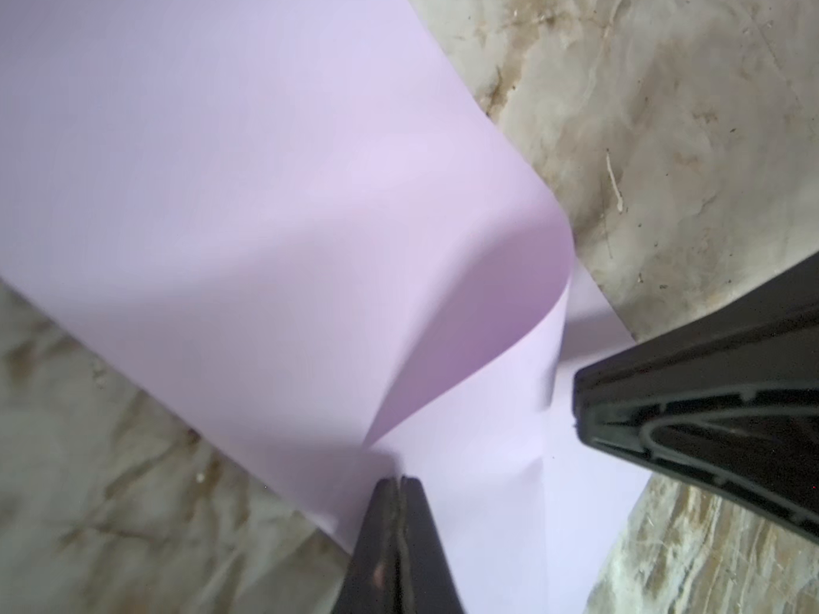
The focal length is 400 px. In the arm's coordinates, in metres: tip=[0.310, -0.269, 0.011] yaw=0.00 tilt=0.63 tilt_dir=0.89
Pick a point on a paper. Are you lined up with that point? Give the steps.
Paper: pixel (163, 102)
Going straight down, the gripper lands at: (390, 501)
Error right in the picture ~ -0.048 m
Error up in the picture ~ 0.082 m
Picture right, in the arm's axes = (cos(yaw), sin(yaw)) = (cos(0.00), sin(0.00)) = (1.000, 0.000)
Picture up, in the arm's axes = (-sin(yaw), cos(yaw)) = (0.000, 1.000)
Move = error right * picture right + error up * picture up = -0.048 * (1.000, 0.000) + 0.082 * (0.000, 1.000) = (-0.048, 0.082) m
Goal = tip + move = (0.310, -0.269) + (-0.048, 0.082) = (0.262, -0.187) m
Length of the move = sqrt((-0.048)**2 + 0.082**2) = 0.095 m
Lined up (within 0.02 m)? 0.095 >= 0.02, so no
